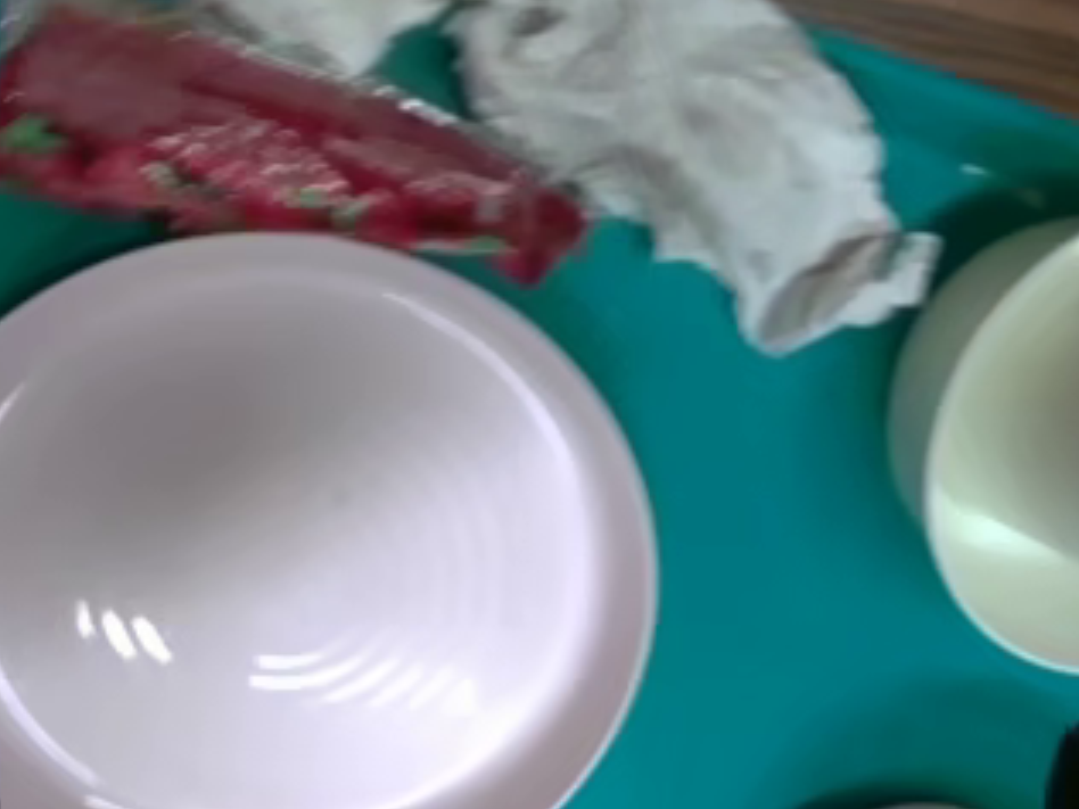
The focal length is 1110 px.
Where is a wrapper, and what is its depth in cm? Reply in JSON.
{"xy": [247, 141], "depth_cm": 22.7}
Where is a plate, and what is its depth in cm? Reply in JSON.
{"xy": [264, 554], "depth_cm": 28.0}
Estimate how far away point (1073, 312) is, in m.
0.251
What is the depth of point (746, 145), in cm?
23.3
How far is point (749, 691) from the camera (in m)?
0.319
